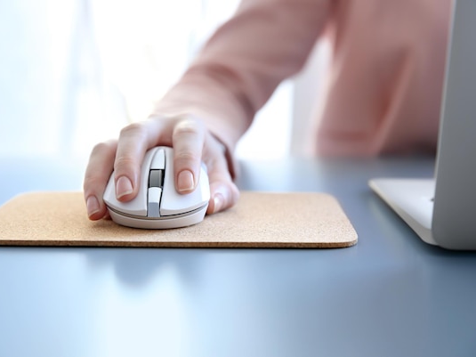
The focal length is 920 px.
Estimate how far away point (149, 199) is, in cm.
53.9
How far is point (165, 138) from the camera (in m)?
0.60
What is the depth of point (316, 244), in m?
0.52
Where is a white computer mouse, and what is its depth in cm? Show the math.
Position in the image: (159, 196)
Opposite edges: (105, 202), (209, 190)
Apparent span = √((209 − 105)² + (202 − 190)²) = 105 px
Real span ≈ 6.2 cm
Depth = focal length × real span / apparent span = 920 × 6.2 / 105 = 54.3 cm
